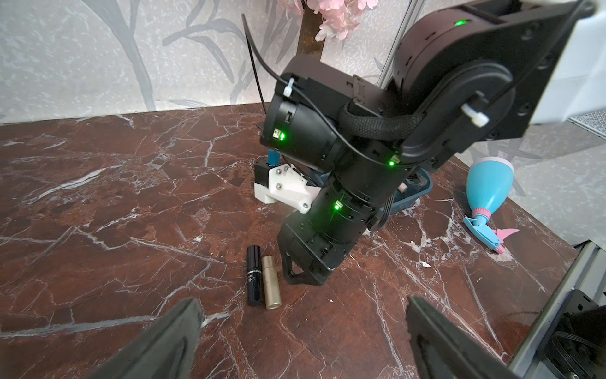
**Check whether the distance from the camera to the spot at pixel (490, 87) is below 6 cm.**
no

